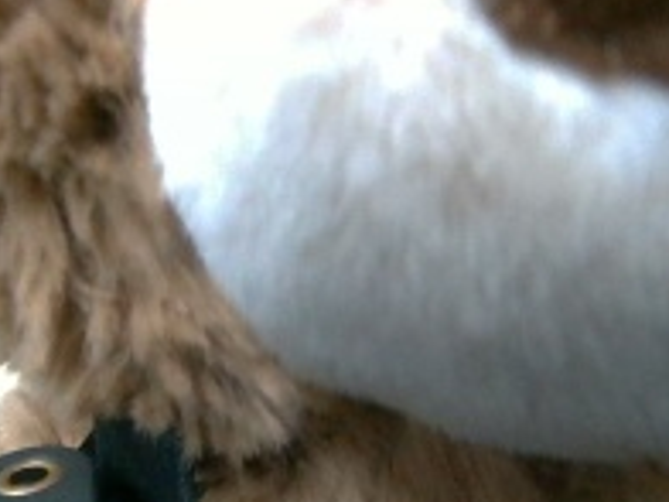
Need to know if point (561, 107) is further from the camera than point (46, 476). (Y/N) N.
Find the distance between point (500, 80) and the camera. 50 mm.
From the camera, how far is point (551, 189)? 49 mm.
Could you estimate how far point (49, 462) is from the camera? 73 mm.
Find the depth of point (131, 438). 74 mm.
